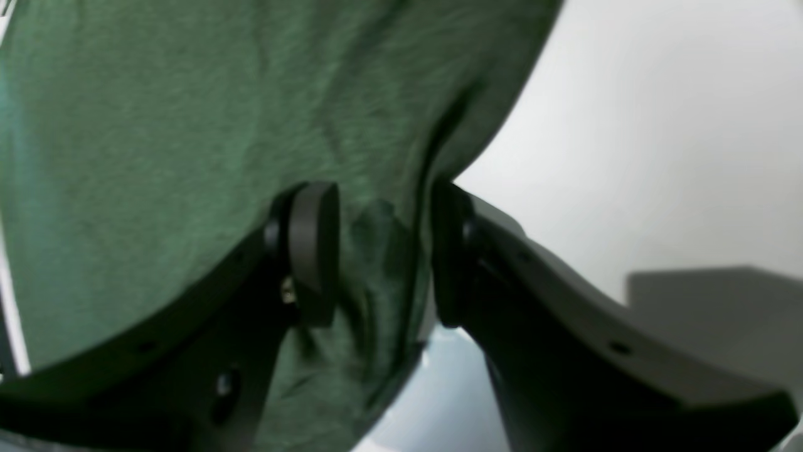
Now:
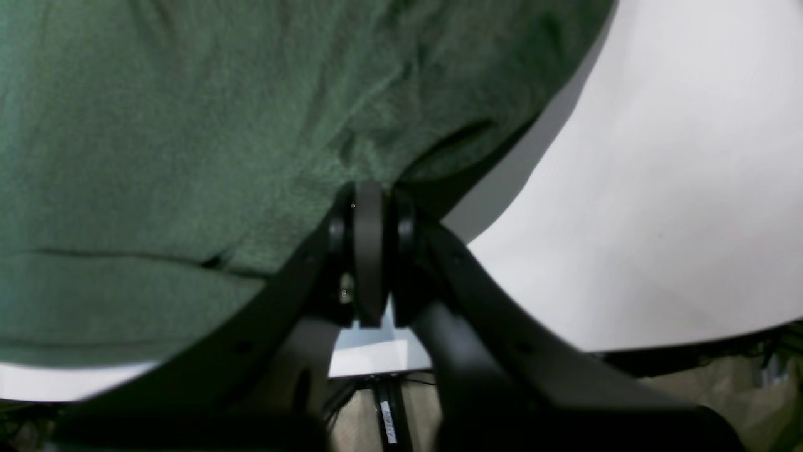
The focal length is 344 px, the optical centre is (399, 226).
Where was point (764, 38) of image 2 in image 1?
out of view
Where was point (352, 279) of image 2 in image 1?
on the gripper
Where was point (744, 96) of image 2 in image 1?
out of view
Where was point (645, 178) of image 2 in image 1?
out of view
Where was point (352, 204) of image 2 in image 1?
on the gripper
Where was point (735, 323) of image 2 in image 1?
out of view
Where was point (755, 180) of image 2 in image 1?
out of view
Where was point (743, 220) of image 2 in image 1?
out of view
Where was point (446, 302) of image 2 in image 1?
on the gripper
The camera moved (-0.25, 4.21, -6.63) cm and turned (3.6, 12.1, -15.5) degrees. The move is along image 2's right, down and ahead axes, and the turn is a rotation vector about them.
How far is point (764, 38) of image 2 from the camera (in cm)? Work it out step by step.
Same point in image 1: out of view, so can't triangulate
Estimated depth ≈ 13.7 cm
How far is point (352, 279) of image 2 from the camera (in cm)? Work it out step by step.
Same point in image 1: it moves with the camera, so can't triangulate
Estimated depth ≈ 9.6 cm
